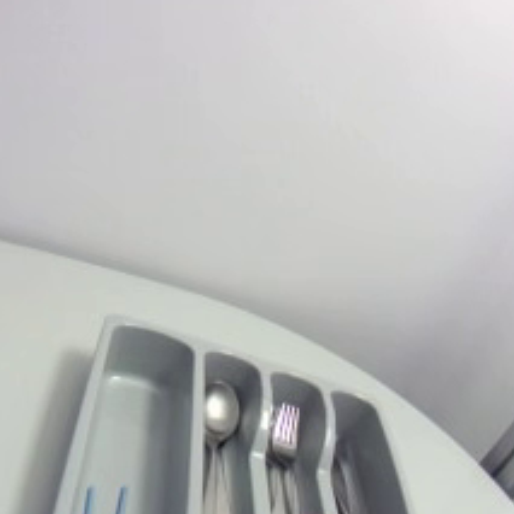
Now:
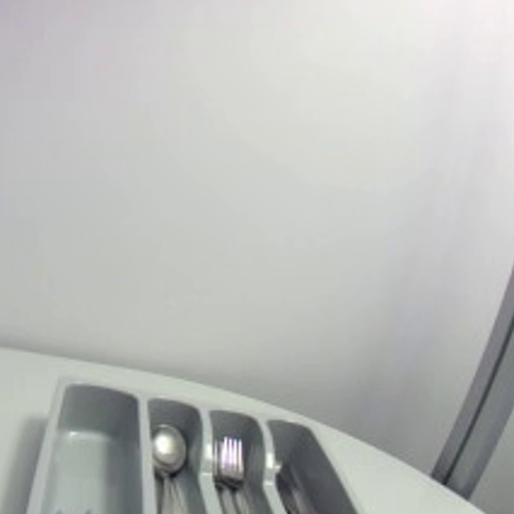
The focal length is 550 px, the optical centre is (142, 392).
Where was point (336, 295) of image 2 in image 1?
[421, 245]
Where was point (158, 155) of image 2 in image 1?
[248, 59]
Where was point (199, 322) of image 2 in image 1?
[268, 249]
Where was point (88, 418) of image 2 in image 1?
[135, 361]
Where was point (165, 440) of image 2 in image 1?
[218, 402]
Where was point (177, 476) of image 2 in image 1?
[226, 446]
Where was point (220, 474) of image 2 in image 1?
[272, 449]
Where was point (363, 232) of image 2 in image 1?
[462, 184]
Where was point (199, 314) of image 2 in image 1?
[269, 241]
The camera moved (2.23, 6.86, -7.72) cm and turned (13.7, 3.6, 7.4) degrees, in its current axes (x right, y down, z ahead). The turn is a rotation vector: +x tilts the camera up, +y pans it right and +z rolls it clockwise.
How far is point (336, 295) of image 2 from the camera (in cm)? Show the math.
Same point in image 1: (421, 245)
Lens distortion: too large to triangulate
Depth by eye ≈ 80.2 cm
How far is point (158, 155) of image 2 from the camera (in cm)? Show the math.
Same point in image 1: (248, 59)
Lens distortion: too large to triangulate
Depth by eye ≈ 69.7 cm
